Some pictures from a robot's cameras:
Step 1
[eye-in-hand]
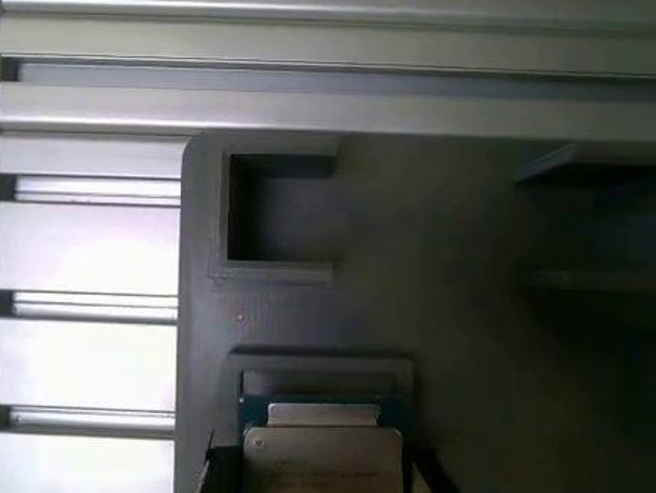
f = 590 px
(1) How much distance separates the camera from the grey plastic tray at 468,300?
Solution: 19.4 centimeters
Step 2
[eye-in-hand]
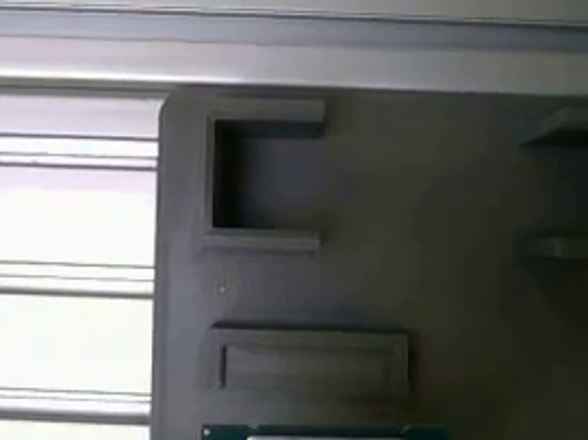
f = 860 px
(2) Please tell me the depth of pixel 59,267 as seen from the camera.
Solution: 26.3 centimeters
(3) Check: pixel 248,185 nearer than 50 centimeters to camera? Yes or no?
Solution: Yes
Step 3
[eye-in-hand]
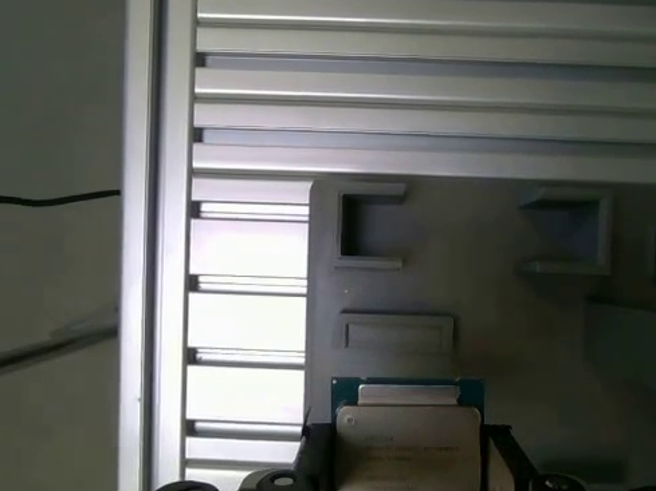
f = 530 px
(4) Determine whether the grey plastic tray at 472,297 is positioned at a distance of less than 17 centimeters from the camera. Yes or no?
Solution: No
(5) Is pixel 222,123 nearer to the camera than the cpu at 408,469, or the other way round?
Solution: The cpu at 408,469
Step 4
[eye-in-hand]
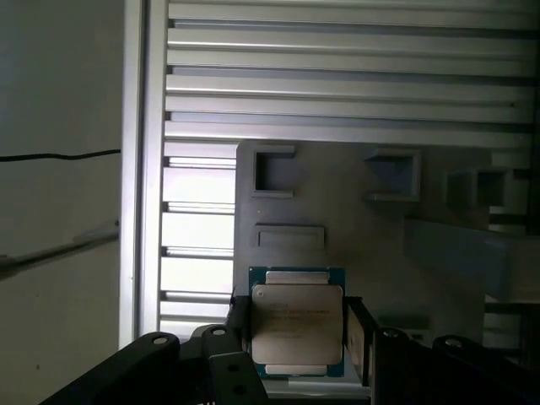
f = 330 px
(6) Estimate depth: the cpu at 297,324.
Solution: 15.4 centimeters
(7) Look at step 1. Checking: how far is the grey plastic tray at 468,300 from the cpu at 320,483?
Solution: 7.9 centimeters
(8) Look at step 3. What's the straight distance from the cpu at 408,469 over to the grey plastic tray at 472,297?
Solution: 13.8 centimeters
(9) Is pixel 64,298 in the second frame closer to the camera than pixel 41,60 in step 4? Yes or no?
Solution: Yes
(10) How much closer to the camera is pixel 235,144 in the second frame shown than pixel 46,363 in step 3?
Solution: 89.8 centimeters
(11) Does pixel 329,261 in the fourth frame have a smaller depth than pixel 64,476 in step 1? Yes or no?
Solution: No
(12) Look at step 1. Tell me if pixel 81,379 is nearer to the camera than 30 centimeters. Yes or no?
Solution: Yes
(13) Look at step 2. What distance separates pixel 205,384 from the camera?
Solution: 25.2 centimeters
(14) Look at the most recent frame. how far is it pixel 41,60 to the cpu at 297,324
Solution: 134.8 centimeters
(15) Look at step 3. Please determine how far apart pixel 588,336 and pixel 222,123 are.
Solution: 22.1 centimeters
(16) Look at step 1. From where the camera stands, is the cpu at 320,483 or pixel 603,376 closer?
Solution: The cpu at 320,483
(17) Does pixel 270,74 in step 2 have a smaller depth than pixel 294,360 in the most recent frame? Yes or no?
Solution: No
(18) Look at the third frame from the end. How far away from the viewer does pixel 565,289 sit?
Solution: 26.0 centimeters
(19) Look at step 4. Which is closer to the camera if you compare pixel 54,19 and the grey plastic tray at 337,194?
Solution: The grey plastic tray at 337,194
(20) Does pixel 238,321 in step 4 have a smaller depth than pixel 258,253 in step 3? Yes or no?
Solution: Yes
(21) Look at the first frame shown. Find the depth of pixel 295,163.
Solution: 17.0 centimeters
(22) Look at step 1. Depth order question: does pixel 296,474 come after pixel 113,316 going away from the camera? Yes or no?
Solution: No
